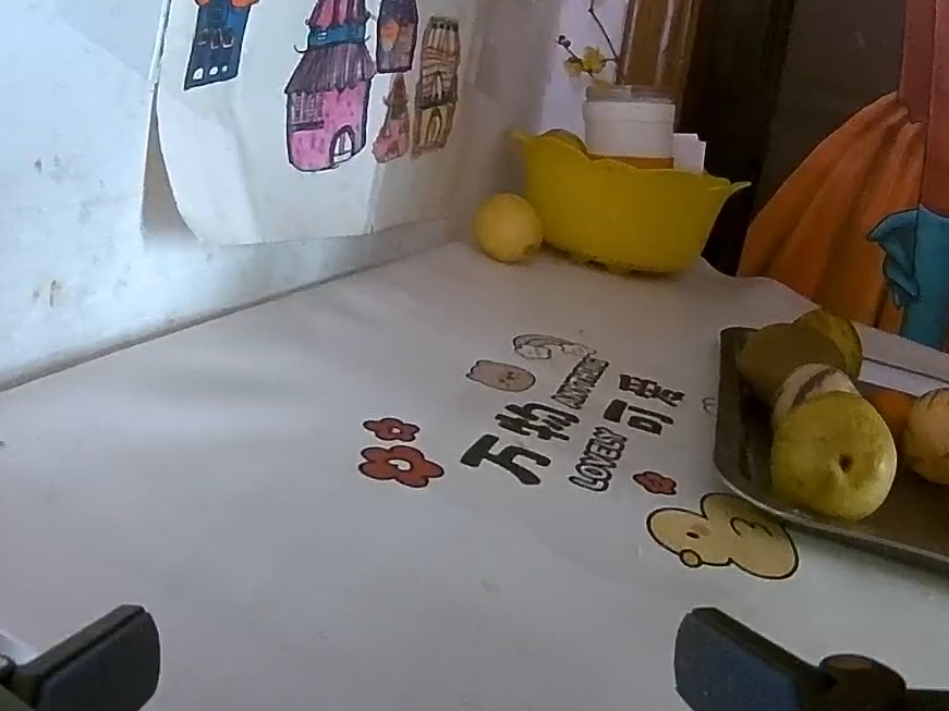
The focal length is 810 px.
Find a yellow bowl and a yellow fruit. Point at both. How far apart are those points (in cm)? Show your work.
Yellow bowl: at (618, 216), depth ≈ 63.7 cm
Yellow fruit: at (509, 231), depth ≈ 62.3 cm
Difference across the image ≈ 9.5 cm
Depth difference = 63.7 - 62.3 = 1.4 cm
Total distance = √(difference across the image² + depth difference²) = √(9.5² + 1.4²) = 9.6 cm
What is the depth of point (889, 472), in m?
0.276
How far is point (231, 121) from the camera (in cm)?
35.4
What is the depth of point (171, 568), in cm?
21.3
